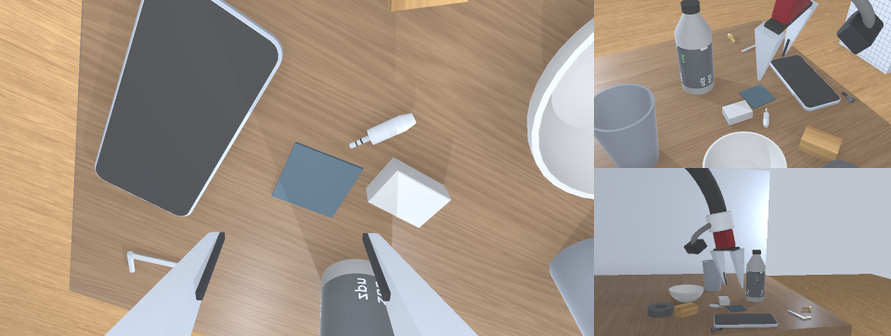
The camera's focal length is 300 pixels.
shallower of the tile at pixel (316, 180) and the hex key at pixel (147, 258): the tile
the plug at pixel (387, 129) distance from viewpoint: 0.18 meters
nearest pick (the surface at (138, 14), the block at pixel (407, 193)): the surface at (138, 14)
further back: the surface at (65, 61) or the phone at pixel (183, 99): the surface at (65, 61)
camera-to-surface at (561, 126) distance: 0.17 meters
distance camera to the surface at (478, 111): 0.18 meters
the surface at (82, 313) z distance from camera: 2.13 meters
